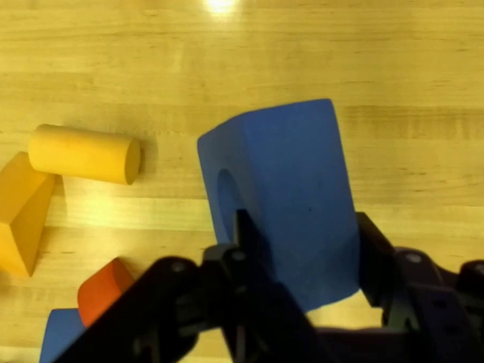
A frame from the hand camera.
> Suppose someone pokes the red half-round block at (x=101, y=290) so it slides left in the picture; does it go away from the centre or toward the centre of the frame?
away from the centre
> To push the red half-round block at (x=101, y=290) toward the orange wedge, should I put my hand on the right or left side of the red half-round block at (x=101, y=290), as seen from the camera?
right
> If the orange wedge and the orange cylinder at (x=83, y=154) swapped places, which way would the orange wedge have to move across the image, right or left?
right
